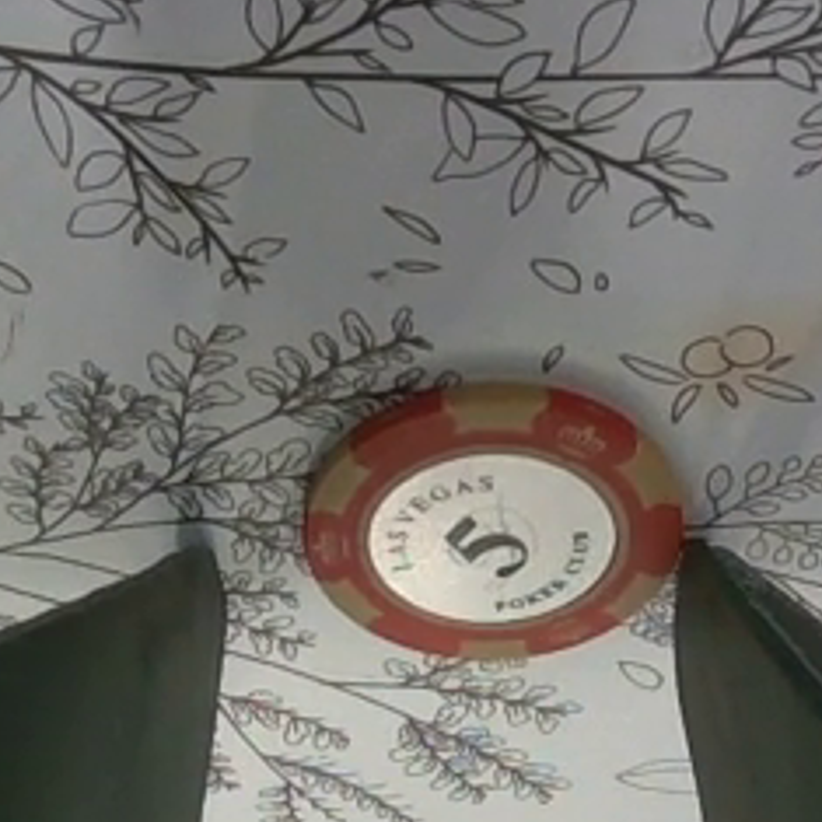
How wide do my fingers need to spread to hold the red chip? 0.039 meters
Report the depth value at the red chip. 0.143 meters
